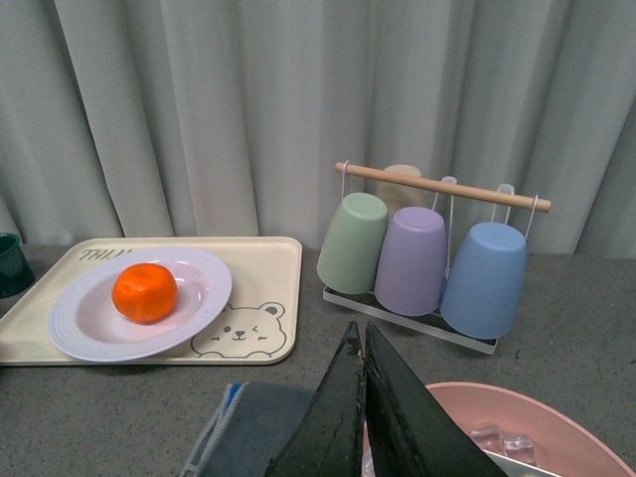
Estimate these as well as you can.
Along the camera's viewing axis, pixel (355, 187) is 570 mm out.
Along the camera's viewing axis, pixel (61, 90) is 541 mm out.
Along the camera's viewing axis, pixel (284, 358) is 469 mm out.
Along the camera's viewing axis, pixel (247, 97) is 566 mm out.
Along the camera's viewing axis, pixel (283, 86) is 546 mm out.
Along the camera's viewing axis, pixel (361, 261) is 458 mm out.
